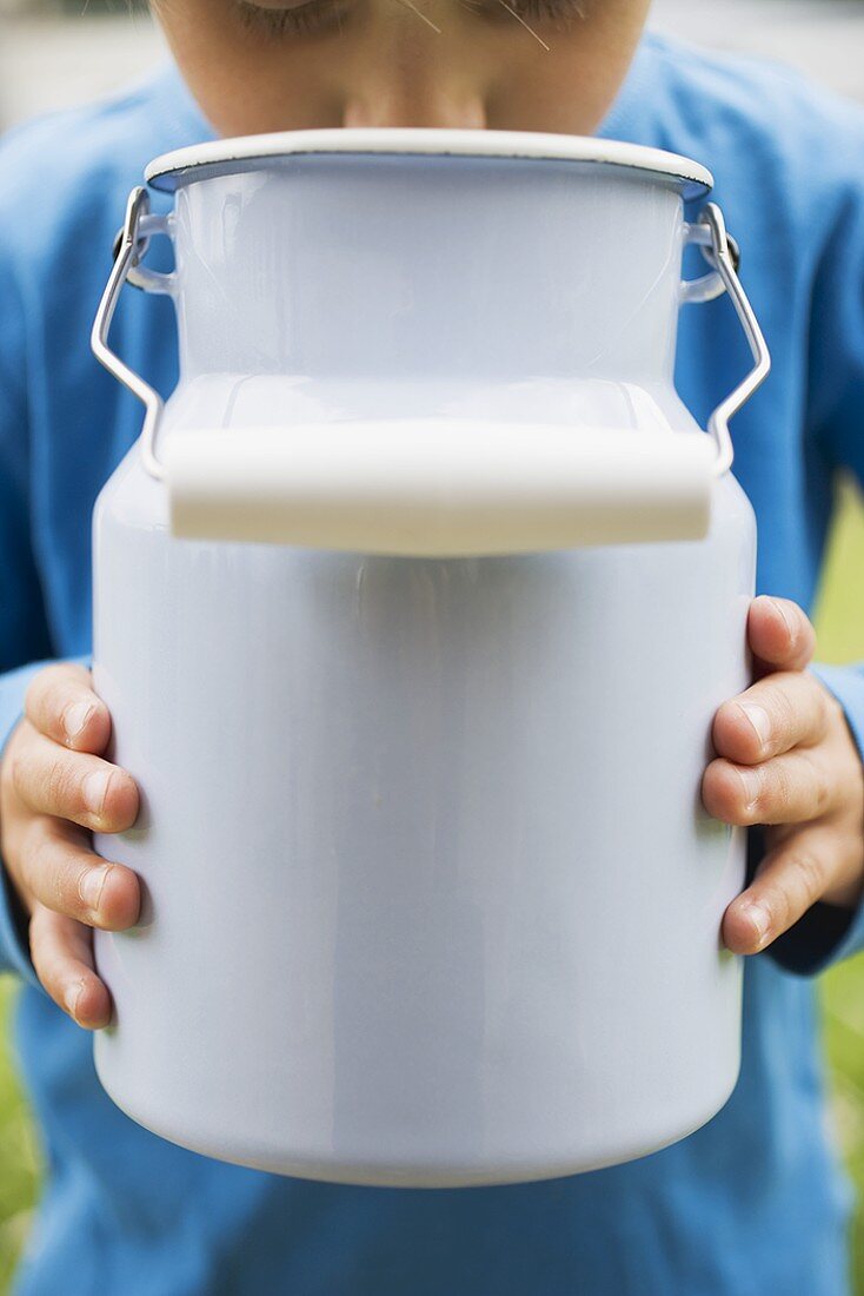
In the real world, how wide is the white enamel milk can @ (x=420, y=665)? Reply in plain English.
From the image, the width of the white enamel milk can @ (x=420, y=665) is estimated at 132 mm.

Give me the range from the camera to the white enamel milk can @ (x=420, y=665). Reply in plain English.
From where the picture was taken, the white enamel milk can @ (x=420, y=665) is about 440 mm away.

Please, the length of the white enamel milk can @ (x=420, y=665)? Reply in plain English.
In the real world, the longest dimension of the white enamel milk can @ (x=420, y=665) is about 210 mm.

